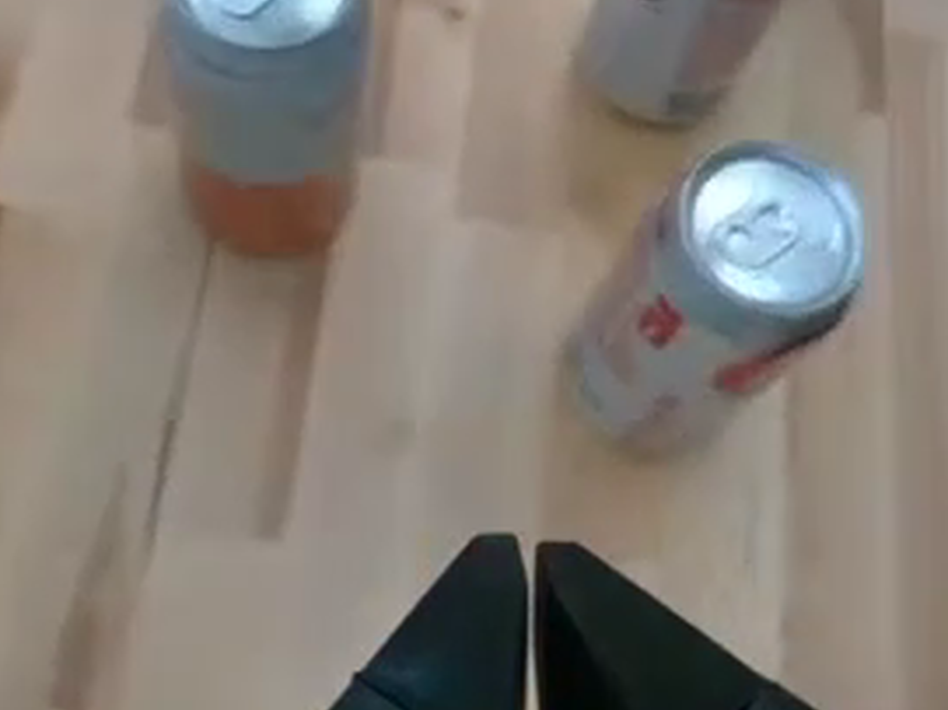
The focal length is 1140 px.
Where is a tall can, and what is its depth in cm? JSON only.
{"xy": [264, 22], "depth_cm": 31.9}
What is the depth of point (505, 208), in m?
0.44
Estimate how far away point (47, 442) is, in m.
0.39
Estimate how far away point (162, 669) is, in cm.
37.1
